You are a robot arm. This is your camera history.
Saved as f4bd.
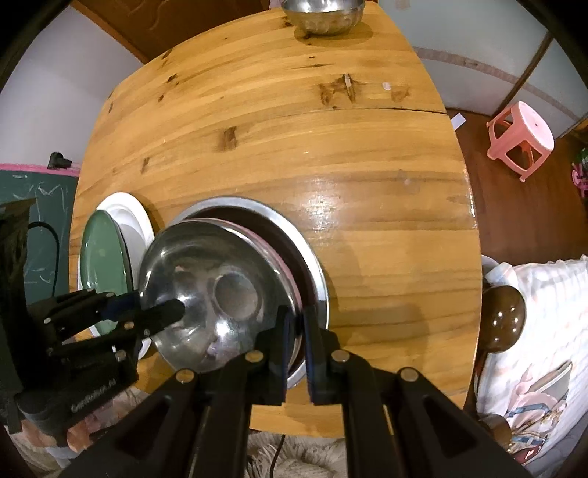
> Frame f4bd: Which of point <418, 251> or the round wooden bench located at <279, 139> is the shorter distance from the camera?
Point <418, 251>.
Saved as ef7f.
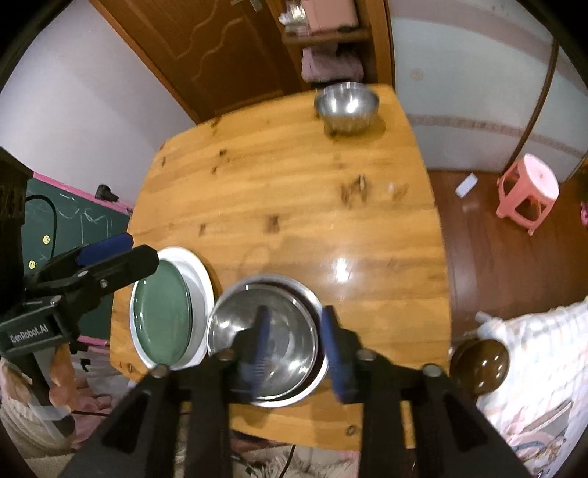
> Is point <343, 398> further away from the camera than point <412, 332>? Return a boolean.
False
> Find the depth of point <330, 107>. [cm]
33.4cm.
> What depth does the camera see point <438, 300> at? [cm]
23.2cm.
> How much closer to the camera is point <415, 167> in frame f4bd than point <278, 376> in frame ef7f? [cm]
2.9cm.
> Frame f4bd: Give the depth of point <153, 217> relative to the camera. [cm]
23.0cm.
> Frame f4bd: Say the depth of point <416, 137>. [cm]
17.1cm.
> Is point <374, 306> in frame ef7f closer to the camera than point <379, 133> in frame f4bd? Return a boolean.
False
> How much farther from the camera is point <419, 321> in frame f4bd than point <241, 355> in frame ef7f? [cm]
7.8cm.
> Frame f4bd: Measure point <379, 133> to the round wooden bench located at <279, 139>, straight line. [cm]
9.7cm.
